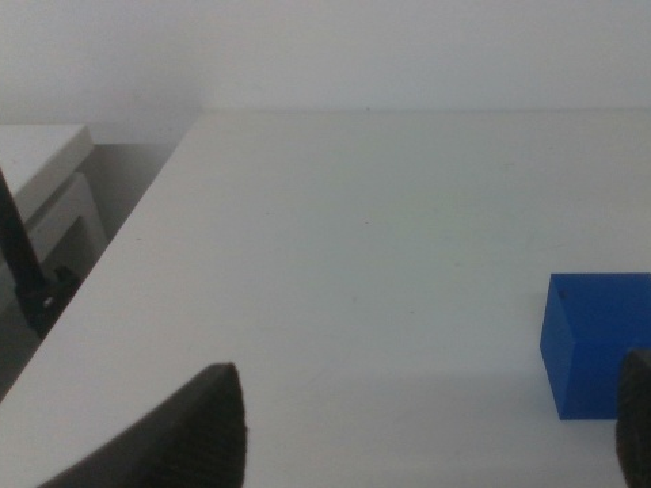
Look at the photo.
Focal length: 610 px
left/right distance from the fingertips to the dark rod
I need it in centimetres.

28.2 to the left

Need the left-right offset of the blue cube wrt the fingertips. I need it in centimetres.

8.5 to the right

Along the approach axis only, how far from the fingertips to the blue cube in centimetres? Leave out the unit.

14.8

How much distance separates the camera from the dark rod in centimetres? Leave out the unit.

42.7

